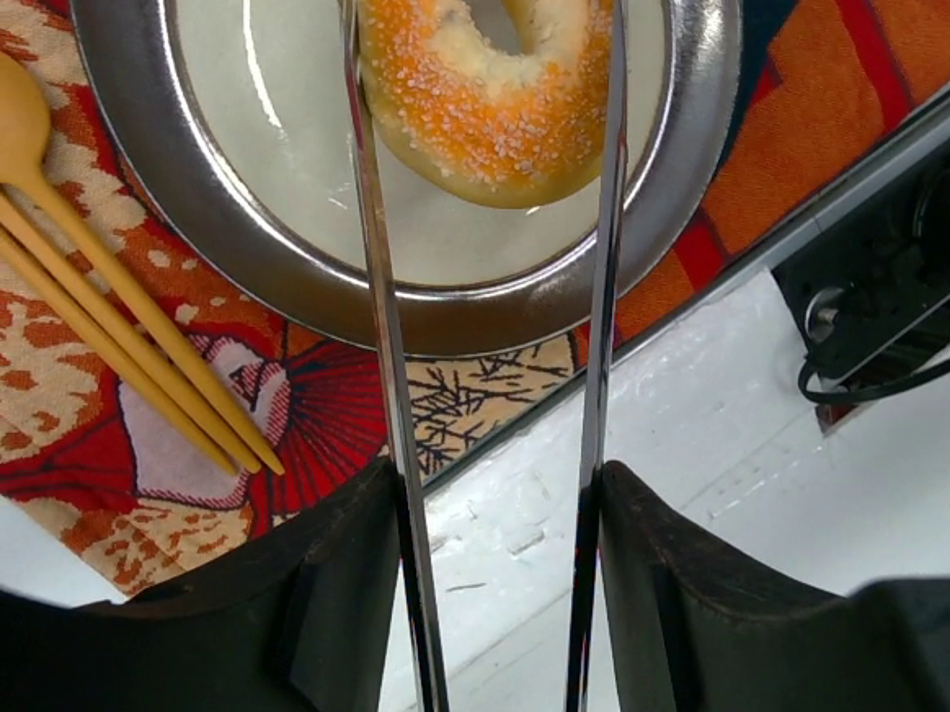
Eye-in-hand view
* **TCP approach offset of the plate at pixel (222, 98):** 0.129 m
